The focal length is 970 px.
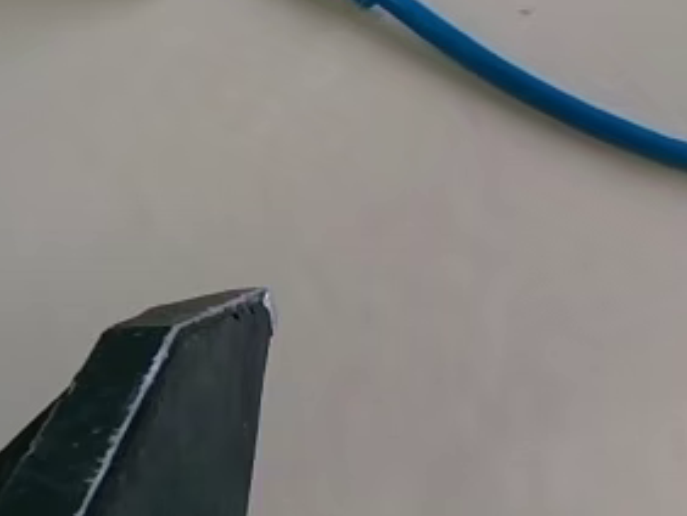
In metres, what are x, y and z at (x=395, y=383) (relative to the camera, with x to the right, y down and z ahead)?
(0.009, 0.021, 0.158)

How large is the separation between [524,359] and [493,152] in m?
0.040

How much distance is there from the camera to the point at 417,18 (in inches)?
7.27

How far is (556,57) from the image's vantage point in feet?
0.594

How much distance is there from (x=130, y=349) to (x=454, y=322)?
91 millimetres

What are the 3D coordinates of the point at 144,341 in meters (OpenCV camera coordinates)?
(-0.015, 0.007, 0.079)

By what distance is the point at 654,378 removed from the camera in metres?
0.155

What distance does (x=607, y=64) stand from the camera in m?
0.180

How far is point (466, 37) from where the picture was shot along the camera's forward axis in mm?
182

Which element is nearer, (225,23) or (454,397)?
(454,397)

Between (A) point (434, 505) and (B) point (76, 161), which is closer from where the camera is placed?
(A) point (434, 505)

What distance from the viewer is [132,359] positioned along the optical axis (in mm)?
77

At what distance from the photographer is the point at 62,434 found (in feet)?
0.228

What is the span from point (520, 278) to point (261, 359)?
0.237 ft

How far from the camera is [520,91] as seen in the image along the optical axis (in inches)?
7.03

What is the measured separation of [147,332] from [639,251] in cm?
10.8

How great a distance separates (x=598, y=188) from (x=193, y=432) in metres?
0.111

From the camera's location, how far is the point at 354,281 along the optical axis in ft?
0.546

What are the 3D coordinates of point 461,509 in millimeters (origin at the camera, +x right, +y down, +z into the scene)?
(18, 39, 148)

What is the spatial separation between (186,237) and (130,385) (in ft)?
0.327

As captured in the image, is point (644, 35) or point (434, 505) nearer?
point (434, 505)
